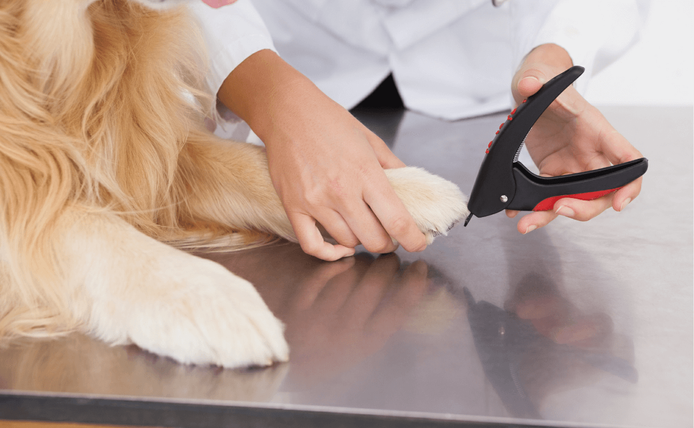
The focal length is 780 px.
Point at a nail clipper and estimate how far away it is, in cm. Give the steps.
Location: (527, 184)
Edges: (475, 181), (647, 159)
Span in pixels = √((647 - 475)² + (181 - 159)²) = 173 px
Real span ≈ 13.2 cm
Distance from the camera = focal length × real span / span in pixels = 780 × 13.2 / 173 = 59.5 cm
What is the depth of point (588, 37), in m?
0.874
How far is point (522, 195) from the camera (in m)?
0.601
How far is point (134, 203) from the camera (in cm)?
64.0
